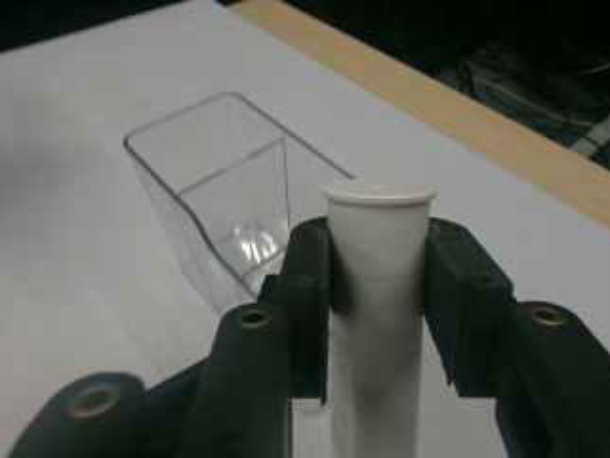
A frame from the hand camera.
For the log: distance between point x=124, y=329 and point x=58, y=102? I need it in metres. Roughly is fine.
Going straight from point x=124, y=329 to point x=58, y=102 covers 0.25 m.

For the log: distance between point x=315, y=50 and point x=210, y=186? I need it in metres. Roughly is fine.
Going straight from point x=315, y=50 to point x=210, y=186 covers 0.36 m.

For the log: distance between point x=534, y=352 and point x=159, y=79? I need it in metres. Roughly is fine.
Going straight from point x=534, y=352 to point x=159, y=79 covers 0.42 m.

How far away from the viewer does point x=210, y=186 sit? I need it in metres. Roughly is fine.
The range from the camera to point x=210, y=186 is 0.19 m.

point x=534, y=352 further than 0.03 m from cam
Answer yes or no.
Yes.

